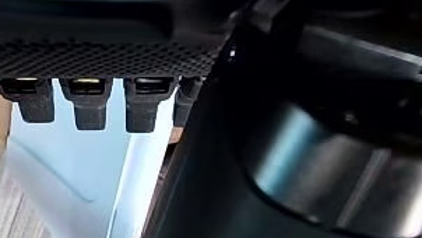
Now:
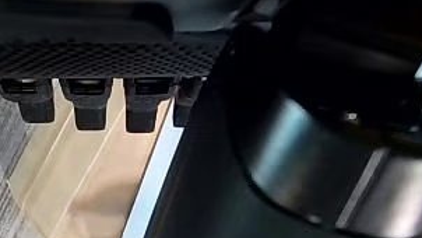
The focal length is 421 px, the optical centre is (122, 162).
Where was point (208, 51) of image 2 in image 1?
on the gripper
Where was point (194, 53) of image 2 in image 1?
on the gripper
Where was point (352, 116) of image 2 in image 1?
on the gripper
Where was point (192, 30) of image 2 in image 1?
on the gripper
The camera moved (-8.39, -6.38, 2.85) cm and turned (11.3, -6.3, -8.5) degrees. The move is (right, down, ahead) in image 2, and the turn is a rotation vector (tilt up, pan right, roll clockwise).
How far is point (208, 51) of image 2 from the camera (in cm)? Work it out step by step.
Same point in image 1: it moves with the camera, so can't triangulate
Depth ≈ 7.9 cm
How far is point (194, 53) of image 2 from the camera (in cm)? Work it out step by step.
Same point in image 1: it moves with the camera, so can't triangulate
Depth ≈ 8.2 cm
